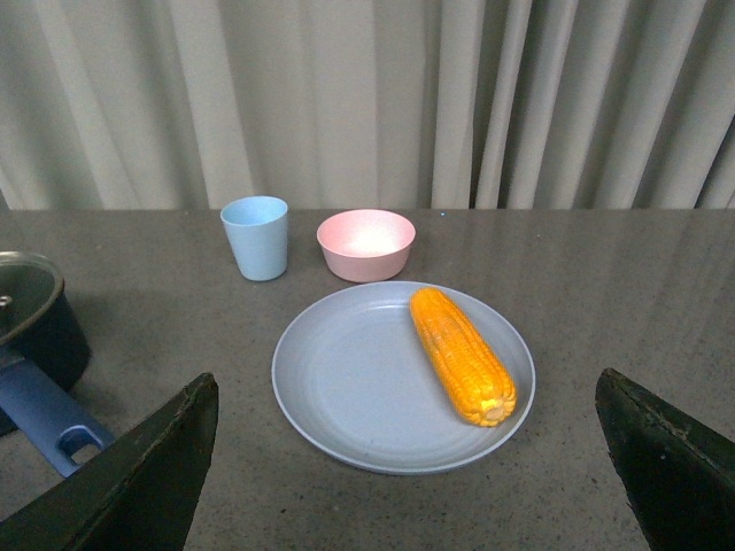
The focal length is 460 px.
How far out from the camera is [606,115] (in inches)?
25.87

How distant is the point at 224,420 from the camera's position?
378mm

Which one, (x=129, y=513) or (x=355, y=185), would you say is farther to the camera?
(x=355, y=185)

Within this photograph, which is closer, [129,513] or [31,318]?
[129,513]

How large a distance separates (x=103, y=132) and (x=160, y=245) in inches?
7.61

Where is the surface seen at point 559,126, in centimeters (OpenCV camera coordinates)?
(27.6, -22.1, 65.3)

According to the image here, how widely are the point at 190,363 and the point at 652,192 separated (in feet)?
2.34

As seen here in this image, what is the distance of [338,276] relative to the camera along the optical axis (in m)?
0.56

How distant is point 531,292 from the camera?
1.731 feet

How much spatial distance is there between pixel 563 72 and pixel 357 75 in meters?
0.27

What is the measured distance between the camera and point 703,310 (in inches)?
19.71

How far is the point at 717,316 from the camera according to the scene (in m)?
0.49

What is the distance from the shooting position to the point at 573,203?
728mm

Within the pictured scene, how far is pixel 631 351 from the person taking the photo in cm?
44.3

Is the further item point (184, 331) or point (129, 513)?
point (184, 331)

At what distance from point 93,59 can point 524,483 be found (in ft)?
2.28

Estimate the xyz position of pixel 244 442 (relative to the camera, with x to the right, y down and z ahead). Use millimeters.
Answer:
(-98, 128, 360)

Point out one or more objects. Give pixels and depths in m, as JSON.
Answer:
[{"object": "cup", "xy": [255, 238], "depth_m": 0.505}, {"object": "plate", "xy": [346, 380], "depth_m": 0.407}, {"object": "corn", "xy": [462, 355], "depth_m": 0.372}]
